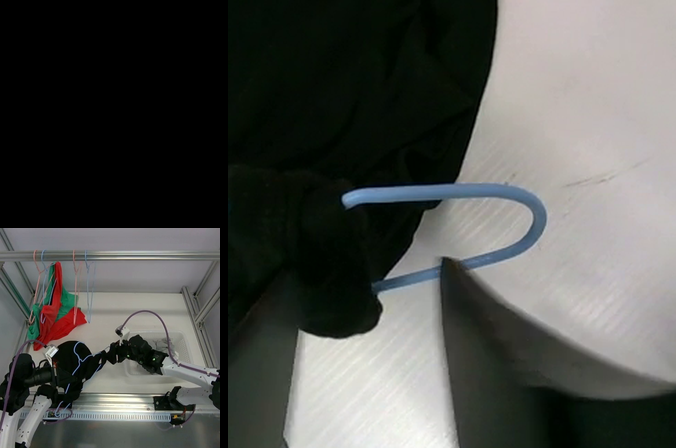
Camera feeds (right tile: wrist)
| spatial distance the spot at 424,266 to the spot at 358,363 (mm) | 69 |
| spatial distance the spot at 374,371 to the spot at 482,84 (mm) | 181 |
| spatial distance the spot at 384,170 to the spot at 431,436 (mm) | 153 |
| the spot at 482,84 camera depth (mm) | 326 |
| estimated depth of the spot at 606,185 (mm) | 297 |
| estimated depth of the spot at 374,371 (mm) | 309 |
| the spot at 358,363 z distance from camera (mm) | 313 |
